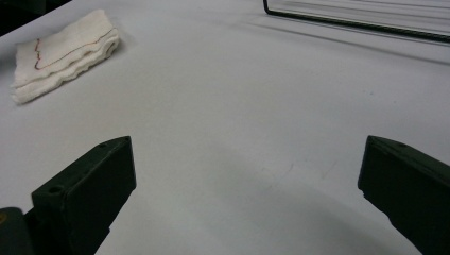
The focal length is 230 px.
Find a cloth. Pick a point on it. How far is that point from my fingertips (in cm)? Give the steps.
Where the fingertips would meet: at (242, 140), depth ≈ 11.2 cm
Cloth: at (58, 55), depth ≈ 29.7 cm
Ahead = object depth − fingertip depth = 29.7 − 11.2 = 18.5 cm
Right of the fingertips ≈ -22.4 cm
Down from the fingertips ≈ -9.9 cm
Distance = √(ahead² + right² + down²) = √(18.5² + (-22.4)² + (-9.9)²) = 30.7 cm
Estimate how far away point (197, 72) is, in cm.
22.6
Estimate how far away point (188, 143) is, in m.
0.172
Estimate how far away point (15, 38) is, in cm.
43.3
